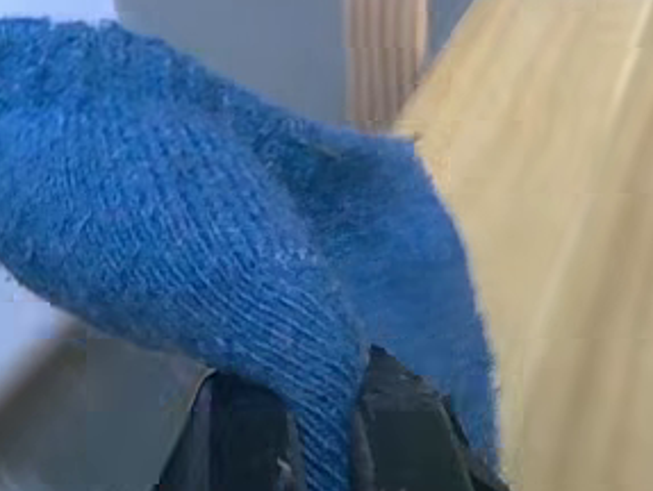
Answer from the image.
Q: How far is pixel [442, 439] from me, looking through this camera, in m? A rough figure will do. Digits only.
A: 0.07
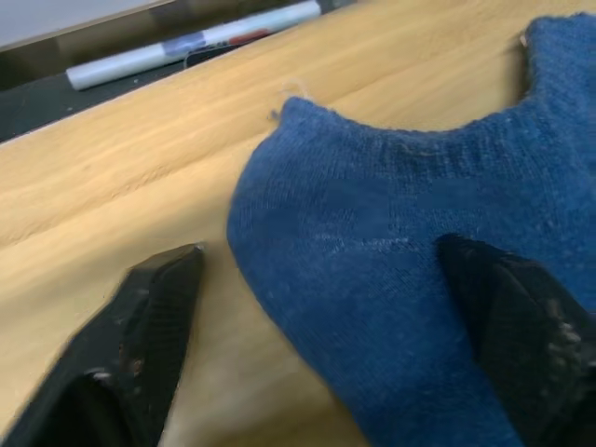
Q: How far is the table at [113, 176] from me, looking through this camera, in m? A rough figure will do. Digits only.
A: 0.12
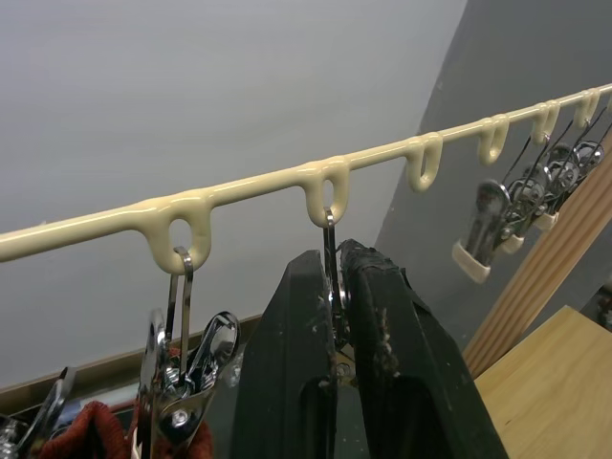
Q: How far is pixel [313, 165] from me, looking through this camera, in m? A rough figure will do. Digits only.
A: 0.10
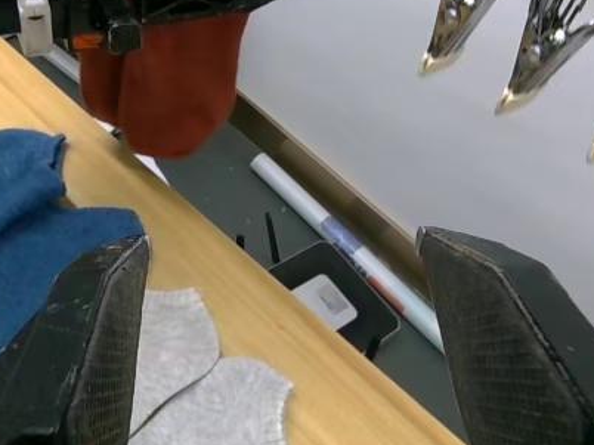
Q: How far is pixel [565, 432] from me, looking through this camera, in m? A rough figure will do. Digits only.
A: 0.07
